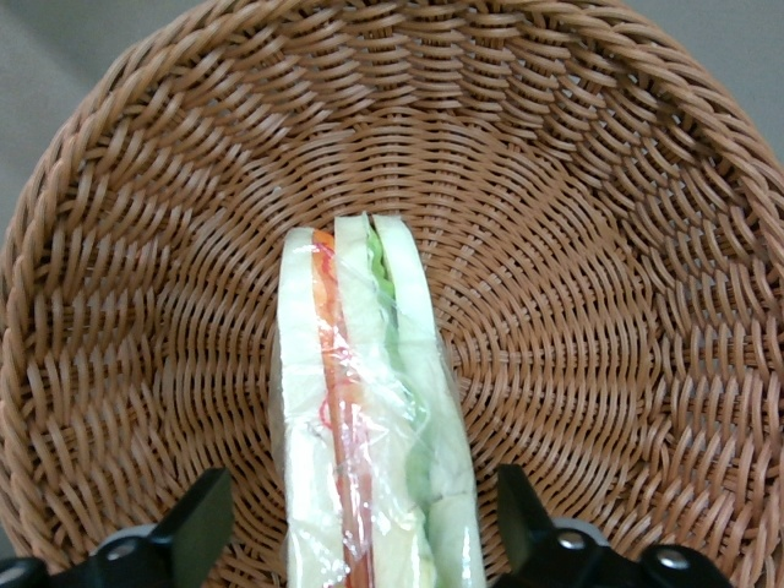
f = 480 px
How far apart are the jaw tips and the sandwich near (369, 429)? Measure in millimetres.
About 34 millimetres.
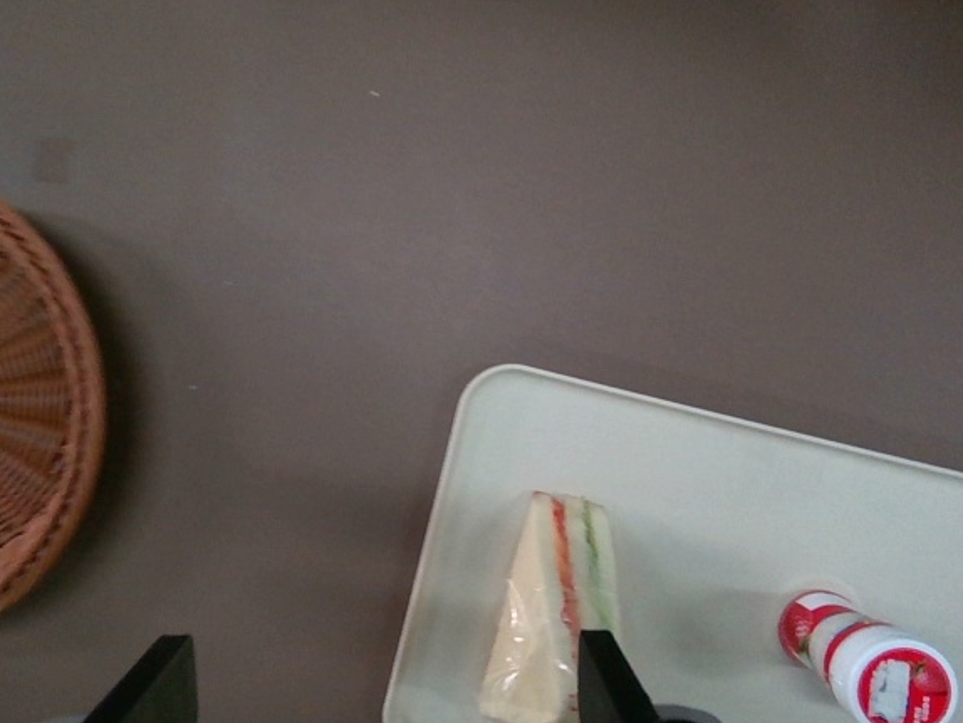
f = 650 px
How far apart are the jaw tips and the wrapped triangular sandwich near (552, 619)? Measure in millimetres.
About 228 millimetres.
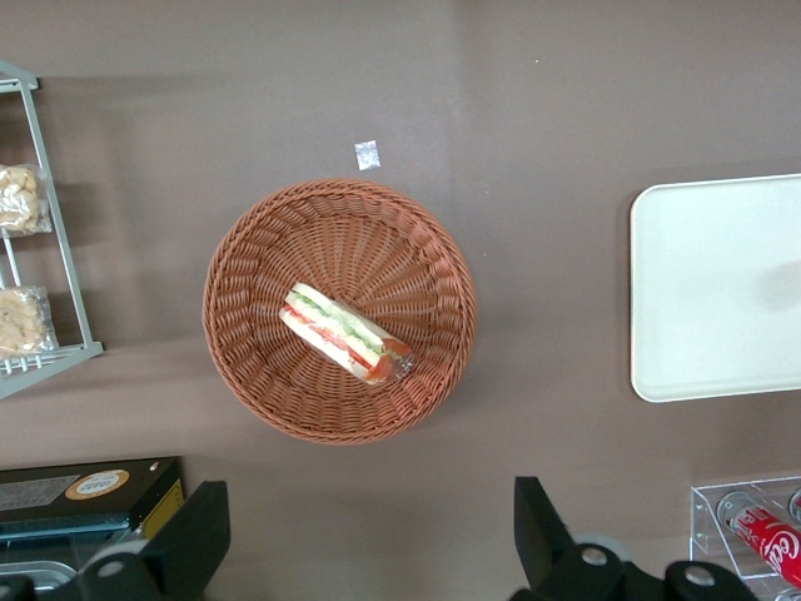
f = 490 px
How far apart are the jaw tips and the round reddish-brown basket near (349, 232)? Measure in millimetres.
About 415 millimetres.
